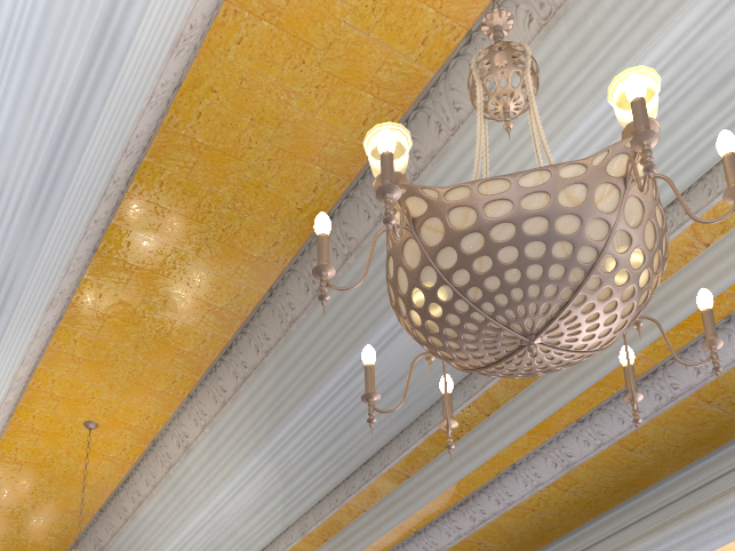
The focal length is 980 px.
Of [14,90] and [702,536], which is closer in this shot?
[14,90]

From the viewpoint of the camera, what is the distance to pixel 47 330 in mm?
5492

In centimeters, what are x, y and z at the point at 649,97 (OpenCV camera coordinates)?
(62, -36, 243)

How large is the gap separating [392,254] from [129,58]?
174 centimetres

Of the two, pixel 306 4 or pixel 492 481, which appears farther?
pixel 492 481

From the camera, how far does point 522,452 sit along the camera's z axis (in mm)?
4757

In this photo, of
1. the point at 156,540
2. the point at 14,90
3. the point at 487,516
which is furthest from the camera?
the point at 156,540

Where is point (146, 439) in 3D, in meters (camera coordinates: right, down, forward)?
(-1.46, 1.04, 6.47)

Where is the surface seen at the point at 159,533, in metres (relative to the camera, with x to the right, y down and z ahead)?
(-1.45, 1.73, 6.63)

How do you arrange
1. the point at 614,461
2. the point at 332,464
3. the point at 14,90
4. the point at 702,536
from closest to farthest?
the point at 14,90
the point at 702,536
the point at 614,461
the point at 332,464

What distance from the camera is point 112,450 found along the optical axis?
6.57 meters

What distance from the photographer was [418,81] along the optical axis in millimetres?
4535

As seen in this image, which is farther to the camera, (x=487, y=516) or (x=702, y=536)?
(x=487, y=516)

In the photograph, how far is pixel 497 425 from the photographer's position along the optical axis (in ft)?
15.7

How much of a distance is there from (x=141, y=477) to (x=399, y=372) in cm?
245

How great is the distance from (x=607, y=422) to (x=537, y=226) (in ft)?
7.83

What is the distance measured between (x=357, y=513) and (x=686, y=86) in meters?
2.80

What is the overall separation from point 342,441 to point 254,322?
2.66 ft

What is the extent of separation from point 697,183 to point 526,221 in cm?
192

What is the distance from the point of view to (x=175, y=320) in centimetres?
559

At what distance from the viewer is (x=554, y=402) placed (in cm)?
450

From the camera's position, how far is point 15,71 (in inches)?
147

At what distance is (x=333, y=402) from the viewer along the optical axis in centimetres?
537
